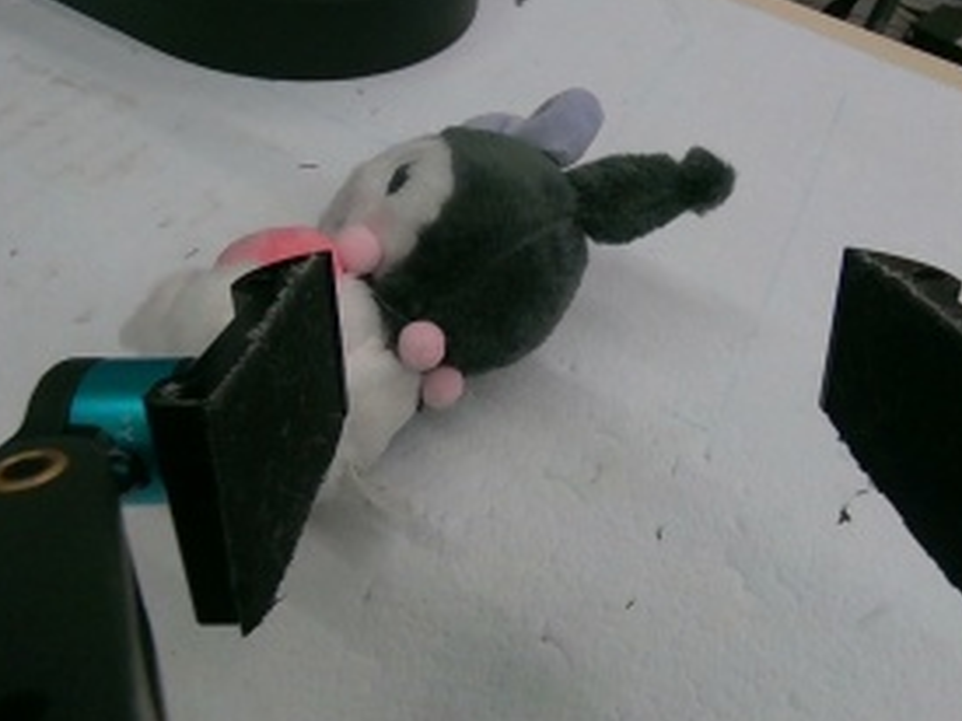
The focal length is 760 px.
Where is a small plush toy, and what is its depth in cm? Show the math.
Pixel: (460, 222)
Endpoints: (365, 165), (507, 365)
Apparent span = sqrt((507 - 365)**2 + (365 - 165)**2) = 245 px
Actual span ~ 5.4 cm
Depth = focal length * actual span / apparent span = 760 * 5.4 / 245 = 16.8 cm
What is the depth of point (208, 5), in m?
0.249
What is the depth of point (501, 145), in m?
0.164
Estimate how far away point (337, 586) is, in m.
0.159
